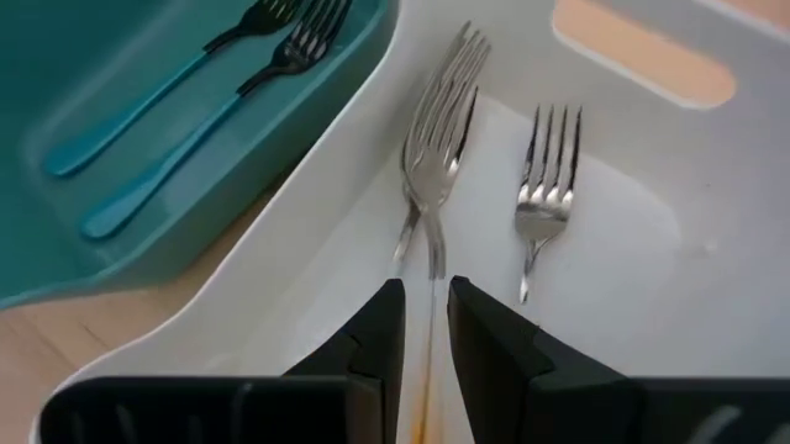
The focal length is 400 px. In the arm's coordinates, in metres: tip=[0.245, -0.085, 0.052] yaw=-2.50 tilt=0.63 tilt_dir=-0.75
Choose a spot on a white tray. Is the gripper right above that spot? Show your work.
White tray: pixel (662, 284)
Where the gripper would land: (436, 304)
Offset right in the image ≈ 0.089 m
Offset up in the image ≈ 0.007 m
Image right, in the arm's axes = (cos(yaw), sin(yaw)) = (cos(-2.50), sin(-2.50)) = (-0.801, -0.598)
Image up, in the arm's axes = (-sin(yaw), cos(yaw)) = (0.598, -0.801)
Move = offset right · image right + offset up · image up = 0.089 · (-0.801, -0.598) + 0.007 · (0.598, -0.801) = (-0.067, -0.059) m
Goal = tip + move = (0.245, -0.085) + (-0.067, -0.059) = (0.178, -0.144) m
Length of the move = √((-0.067)² + (-0.059)²) = 0.089 m
Lined up (within 0.02 m)? 0.089 ≥ 0.02, so no
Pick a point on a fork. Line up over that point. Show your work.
Fork: pixel (549, 176)
Where the gripper would land: (436, 304)
Offset right in the image ≈ 0.049 m
Offset up in the image ≈ 0.052 m
Image right, in the arm's axes = (cos(yaw), sin(yaw)) = (cos(-2.50), sin(-2.50)) = (-0.801, -0.598)
Image up, in the arm's axes = (-sin(yaw), cos(yaw)) = (0.598, -0.801)
Move = offset right · image right + offset up · image up = 0.049 · (-0.801, -0.598) + 0.052 · (0.598, -0.801) = (-0.008, -0.071) m
Goal = tip + move = (0.245, -0.085) + (-0.008, -0.071) = (0.237, -0.156) m
Length of the move = √((-0.008)² + (-0.071)²) = 0.071 m
Lined up already (within 0.02 m)? 0.071 ≥ 0.02, so no
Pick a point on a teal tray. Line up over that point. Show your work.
Teal tray: pixel (91, 49)
Where the gripper would land: (436, 304)
Offset right in the image ≈ -0.171 m
Offset up in the image ≈ 0.128 m
Image right, in the arm's axes = (cos(yaw), sin(yaw)) = (cos(-2.50), sin(-2.50)) = (-0.801, -0.598)
Image up, in the arm's axes = (-sin(yaw), cos(yaw)) = (0.598, -0.801)
Move = offset right · image right + offset up · image up = -0.171 · (-0.801, -0.598) + 0.128 · (0.598, -0.801) = (0.214, 0.000) m
Goal = tip + move = (0.245, -0.085) + (0.214, 0.000) = (0.459, -0.085) m
Length of the move = √(0.214² + 0.000²) = 0.214 m
Lined up already (within 0.02 m)? 0.214 ≥ 0.02, so no
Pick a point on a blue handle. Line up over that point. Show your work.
Blue handle: pixel (72, 154)
Where the gripper would land: (436, 304)
Offset right in the image ≈ -0.182 m
Offset up in the image ≈ 0.076 m
Image right, in the arm's axes = (cos(yaw), sin(yaw)) = (cos(-2.50), sin(-2.50)) = (-0.801, -0.598)
Image up, in the arm's axes = (-sin(yaw), cos(yaw)) = (0.598, -0.801)
Move = offset right · image right + offset up · image up = -0.182 · (-0.801, -0.598) + 0.076 · (0.598, -0.801) = (0.191, 0.048) m
Goal = tip + move = (0.245, -0.085) + (0.191, 0.048) = (0.436, -0.037) m
Length of the move = √(0.191² + 0.048²) = 0.197 m
Lined up already (within 0.02 m)? 0.197 ≥ 0.02, so no
